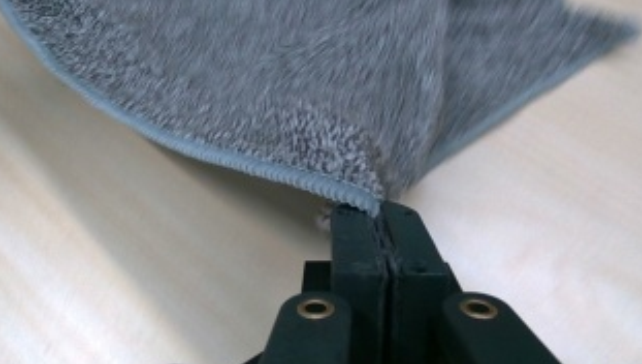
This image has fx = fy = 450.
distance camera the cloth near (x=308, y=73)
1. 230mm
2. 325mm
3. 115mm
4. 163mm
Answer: 1. 230mm
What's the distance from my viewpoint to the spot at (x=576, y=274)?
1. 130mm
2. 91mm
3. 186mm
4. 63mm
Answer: 3. 186mm
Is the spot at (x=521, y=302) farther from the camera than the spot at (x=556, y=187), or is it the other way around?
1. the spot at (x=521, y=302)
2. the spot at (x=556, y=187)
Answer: 2. the spot at (x=556, y=187)
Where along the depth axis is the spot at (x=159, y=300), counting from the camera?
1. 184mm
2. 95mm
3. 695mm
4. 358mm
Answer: 1. 184mm
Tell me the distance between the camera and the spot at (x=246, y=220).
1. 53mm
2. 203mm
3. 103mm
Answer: 2. 203mm
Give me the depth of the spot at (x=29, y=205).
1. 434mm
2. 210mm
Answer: 2. 210mm
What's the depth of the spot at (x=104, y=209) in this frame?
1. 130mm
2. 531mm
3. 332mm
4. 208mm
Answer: 4. 208mm
